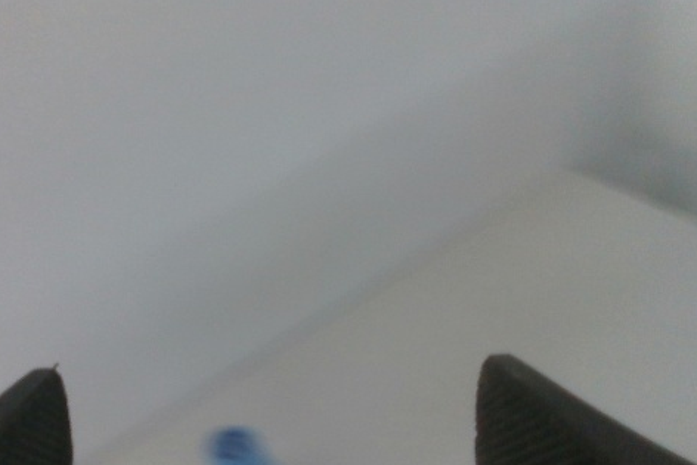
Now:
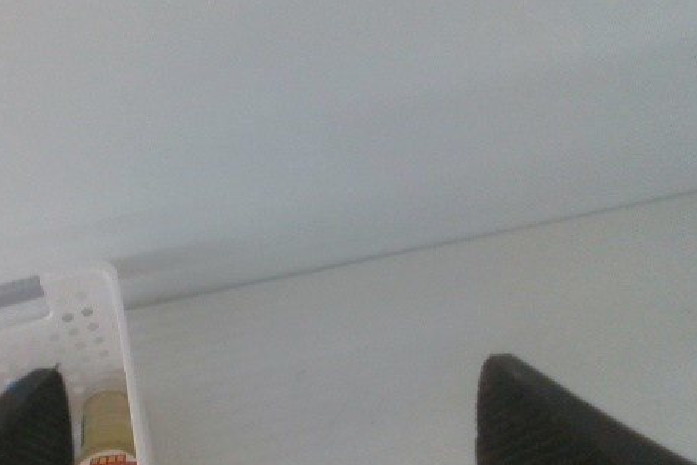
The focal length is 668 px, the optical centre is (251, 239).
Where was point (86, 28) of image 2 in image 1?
out of view
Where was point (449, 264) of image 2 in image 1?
[175, 412]
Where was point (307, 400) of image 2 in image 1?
out of view
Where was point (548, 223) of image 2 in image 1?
[256, 337]
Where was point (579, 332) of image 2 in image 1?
[302, 446]
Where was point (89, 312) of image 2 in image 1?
out of view
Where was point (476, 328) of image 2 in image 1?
out of view
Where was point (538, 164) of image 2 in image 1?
[224, 293]
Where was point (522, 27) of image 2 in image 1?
[151, 190]
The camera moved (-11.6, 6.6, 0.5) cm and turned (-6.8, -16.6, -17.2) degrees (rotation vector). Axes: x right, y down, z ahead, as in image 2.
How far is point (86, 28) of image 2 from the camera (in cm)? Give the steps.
Match in image 1: out of view, so can't triangulate
Depth ≈ 46.9 cm
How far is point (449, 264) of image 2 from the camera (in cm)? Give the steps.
Match in image 1: (175, 412)
Lens distortion: small
Corrected for the turn = (175, 412) rotated by (6.8, 16.6, 17.2) degrees = (332, 329)
Disparity in x = 332 - 449 = -117 px
Pixels from centre = 332 - 251 = 81 px
Depth = (focal length · move right - pixels from centre · move ahead) / disparity = (668 · (-11.6) - 81 · 0.5) / (-117) = (-7748.8 - 40.5) / (-117) = -7789.3 / (-117) = 66.6 cm
